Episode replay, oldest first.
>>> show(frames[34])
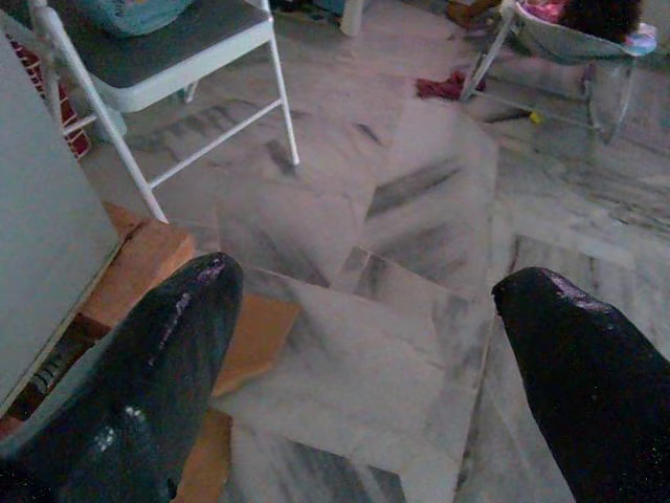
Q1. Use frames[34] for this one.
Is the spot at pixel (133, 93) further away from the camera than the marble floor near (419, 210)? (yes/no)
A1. no

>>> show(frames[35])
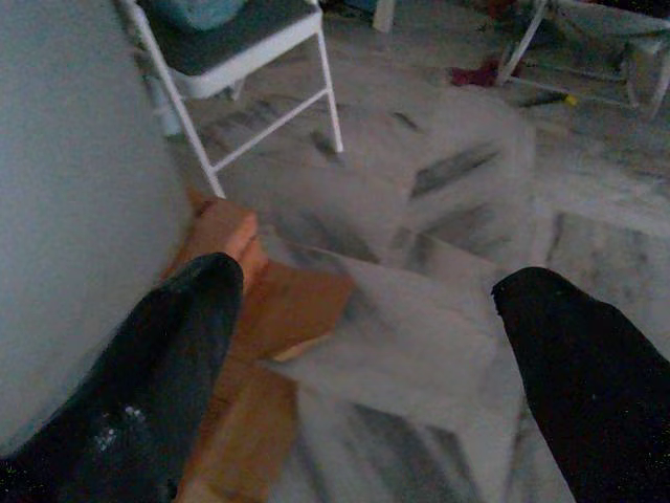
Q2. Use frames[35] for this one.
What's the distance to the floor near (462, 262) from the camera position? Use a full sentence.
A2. The camera sees the floor near (462, 262) at a depth of 97.3 centimeters.

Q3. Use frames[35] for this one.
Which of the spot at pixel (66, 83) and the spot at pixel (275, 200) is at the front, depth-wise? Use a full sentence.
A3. For the spot at pixel (66, 83) versus the spot at pixel (275, 200), closer to the camera is the spot at pixel (66, 83).

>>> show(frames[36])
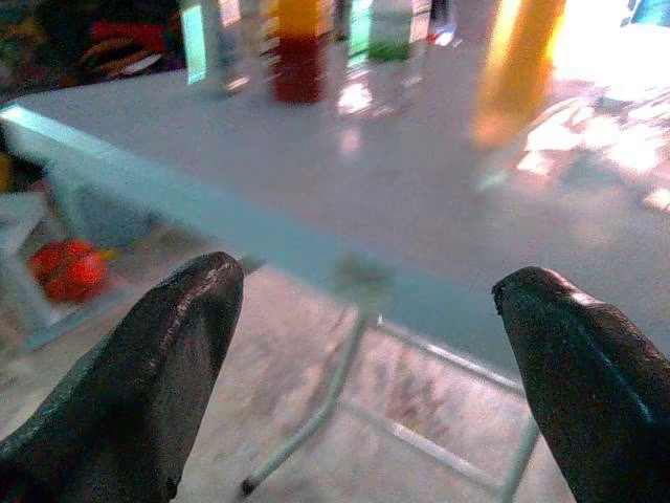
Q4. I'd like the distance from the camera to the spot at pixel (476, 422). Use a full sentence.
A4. The spot at pixel (476, 422) appears at a camera distance of 91.3 centimeters.

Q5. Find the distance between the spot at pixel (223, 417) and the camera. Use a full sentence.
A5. The range from the camera to the spot at pixel (223, 417) is 92.3 centimeters.

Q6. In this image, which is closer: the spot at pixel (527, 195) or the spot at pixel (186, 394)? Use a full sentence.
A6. Of the spot at pixel (186, 394) and the spot at pixel (527, 195), the one nearer the lens is the spot at pixel (186, 394).

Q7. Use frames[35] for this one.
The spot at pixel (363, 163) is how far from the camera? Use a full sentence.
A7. From where the picture was taken, the spot at pixel (363, 163) is about 115.2 centimeters away.

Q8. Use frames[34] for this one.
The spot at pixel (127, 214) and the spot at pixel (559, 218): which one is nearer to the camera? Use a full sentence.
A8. The spot at pixel (127, 214) and the spot at pixel (559, 218) differ in depth, and the closer of them is the spot at pixel (127, 214).

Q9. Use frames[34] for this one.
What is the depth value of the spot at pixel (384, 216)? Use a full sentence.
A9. Measured from the camera, the spot at pixel (384, 216) is 106.0 centimeters away.

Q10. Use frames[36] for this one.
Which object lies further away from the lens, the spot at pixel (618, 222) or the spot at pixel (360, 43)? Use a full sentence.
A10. Of the two, the spot at pixel (618, 222) and the spot at pixel (360, 43), the farther is the spot at pixel (360, 43).

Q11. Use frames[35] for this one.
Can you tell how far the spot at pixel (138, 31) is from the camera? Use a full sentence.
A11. The range from the camera to the spot at pixel (138, 31) is 65.0 centimeters.

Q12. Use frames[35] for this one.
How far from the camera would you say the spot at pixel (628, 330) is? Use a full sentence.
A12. The spot at pixel (628, 330) has a depth from the camera of 7.1 centimeters.

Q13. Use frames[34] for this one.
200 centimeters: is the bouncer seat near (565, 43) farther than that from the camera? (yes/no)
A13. no

